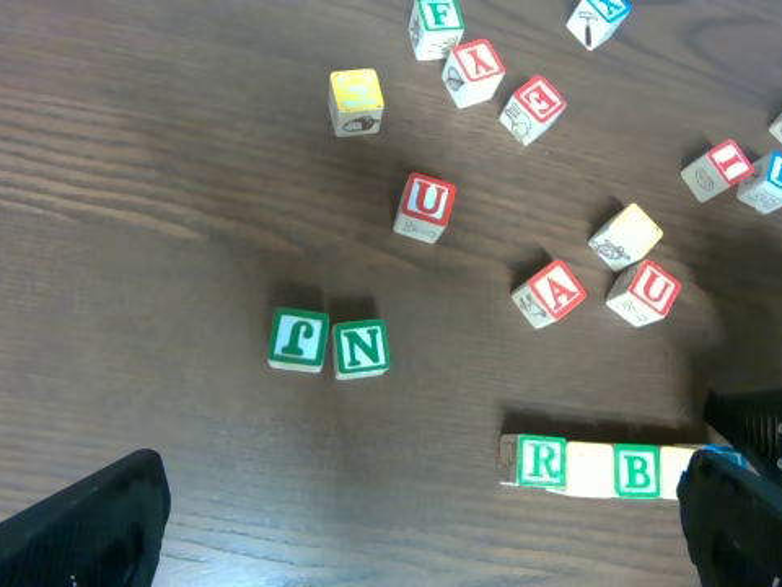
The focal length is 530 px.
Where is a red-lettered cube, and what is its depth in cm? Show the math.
Pixel: (641, 299)
Edges: (626, 320), (661, 269)
Apparent span = √((661 − 626)² + (320 − 269)²) = 62 px
True span ≈ 4.1 cm
Depth = focal length × true span ÷ apparent span = 530 × 4.1 ÷ 62 = 35.0 cm
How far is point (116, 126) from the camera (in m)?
0.333
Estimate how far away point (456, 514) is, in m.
0.315
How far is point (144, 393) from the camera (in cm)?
29.7
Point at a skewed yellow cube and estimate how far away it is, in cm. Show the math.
Pixel: (355, 95)
Edges: (354, 71), (359, 135)
Apparent span = √((359 − 354)² + (135 − 71)²) = 64 px
True span ≈ 4.0 cm
Depth = focal length × true span ÷ apparent span = 530 × 4.0 ÷ 64 = 33.1 cm
